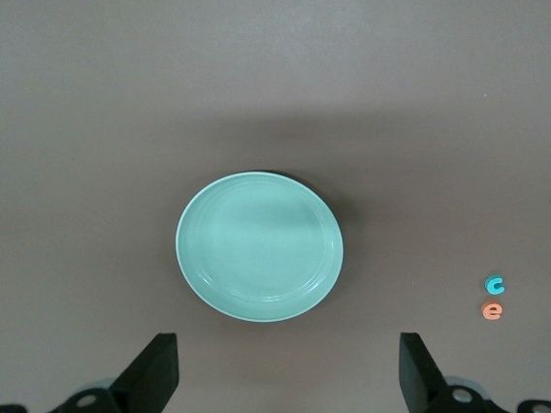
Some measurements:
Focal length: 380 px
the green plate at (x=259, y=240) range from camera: 46.5cm
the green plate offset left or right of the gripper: 5.7cm left
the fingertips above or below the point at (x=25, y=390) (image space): above
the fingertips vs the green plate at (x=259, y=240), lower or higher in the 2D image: lower
